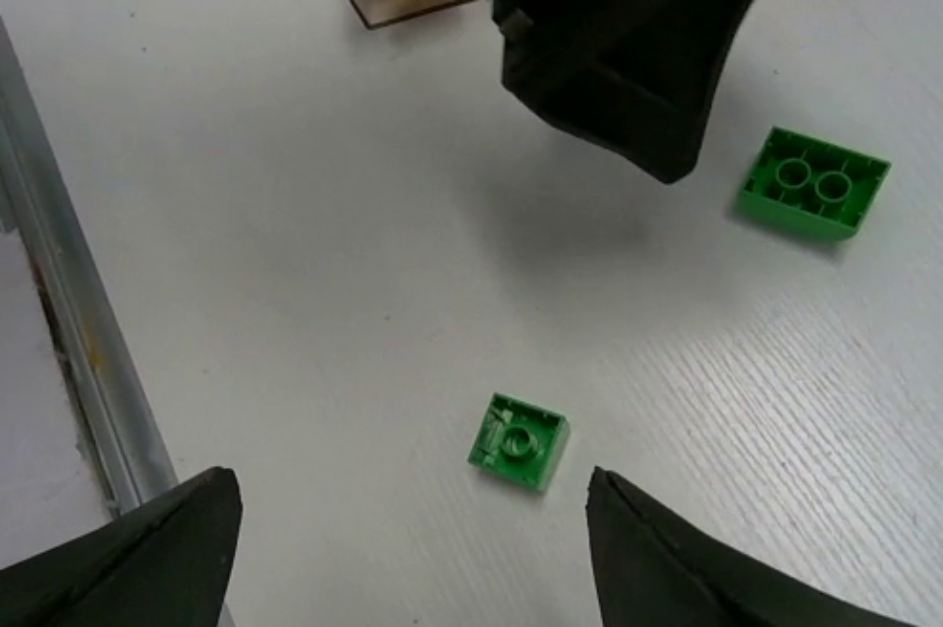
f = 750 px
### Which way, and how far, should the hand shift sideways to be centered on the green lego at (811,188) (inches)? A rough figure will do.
6 in right

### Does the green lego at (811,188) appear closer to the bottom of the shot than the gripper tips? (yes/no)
no

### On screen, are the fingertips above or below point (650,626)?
above

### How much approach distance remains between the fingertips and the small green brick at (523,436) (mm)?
110 mm

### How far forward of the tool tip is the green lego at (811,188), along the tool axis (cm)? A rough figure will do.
18 cm

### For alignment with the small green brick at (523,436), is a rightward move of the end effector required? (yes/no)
yes

